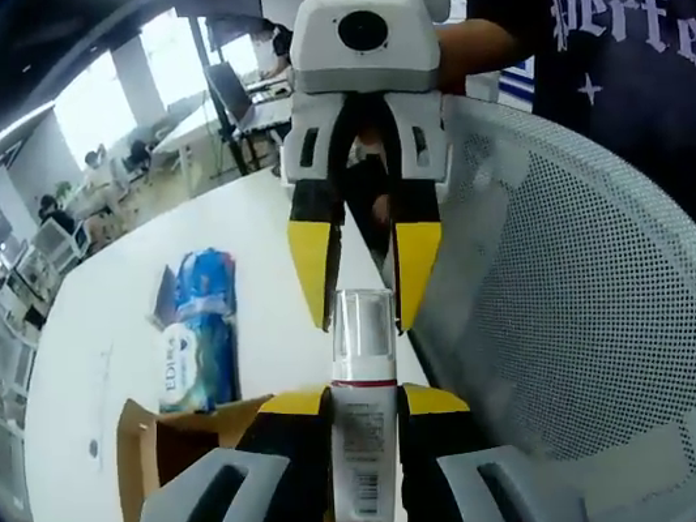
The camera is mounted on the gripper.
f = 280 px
So how far away from us is point (170, 68) in this picture? 298.6cm
How far back from the lens is point (378, 355)? 11.0cm
If you stretched a string from point (312, 59) straight to point (517, 279), how long would it be? 21.5cm
What distance is point (212, 153) from the camera at? 244.2cm
Between point (312, 59) and point (517, 279), what's closest to the camera? point (312, 59)
